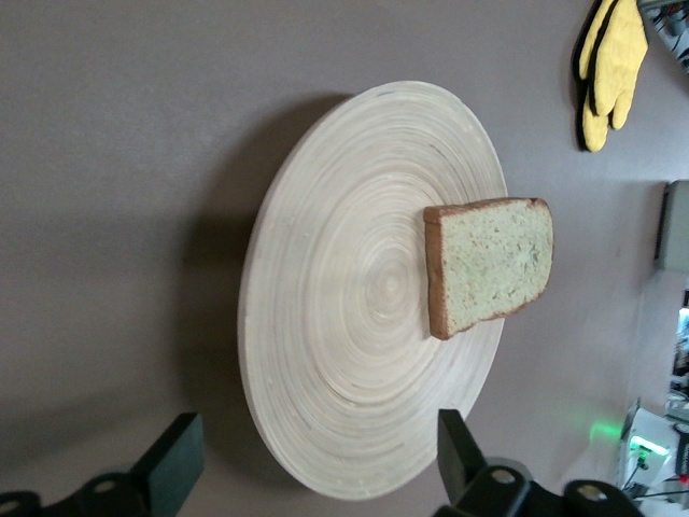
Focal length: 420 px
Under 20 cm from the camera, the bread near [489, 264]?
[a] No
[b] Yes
a
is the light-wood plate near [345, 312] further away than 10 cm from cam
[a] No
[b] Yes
b
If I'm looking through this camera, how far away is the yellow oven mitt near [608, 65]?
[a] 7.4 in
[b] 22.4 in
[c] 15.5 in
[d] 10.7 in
b
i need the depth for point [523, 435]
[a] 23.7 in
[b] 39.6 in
a
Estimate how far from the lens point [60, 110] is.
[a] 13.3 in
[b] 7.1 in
b
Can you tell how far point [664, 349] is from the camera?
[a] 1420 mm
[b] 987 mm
a
